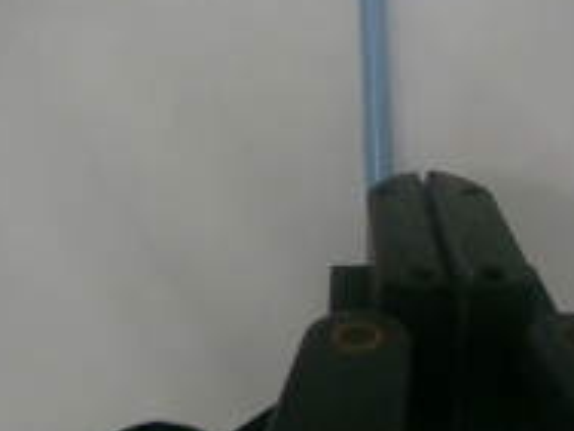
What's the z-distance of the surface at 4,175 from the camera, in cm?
Maybe 15.6 cm.

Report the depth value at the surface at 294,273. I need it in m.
Close to 0.122 m.

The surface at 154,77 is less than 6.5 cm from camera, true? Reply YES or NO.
NO

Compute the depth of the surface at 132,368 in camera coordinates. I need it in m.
Roughly 0.134 m from the viewpoint.

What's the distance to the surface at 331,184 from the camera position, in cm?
Close to 12.1 cm.

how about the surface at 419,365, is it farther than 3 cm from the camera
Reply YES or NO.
YES

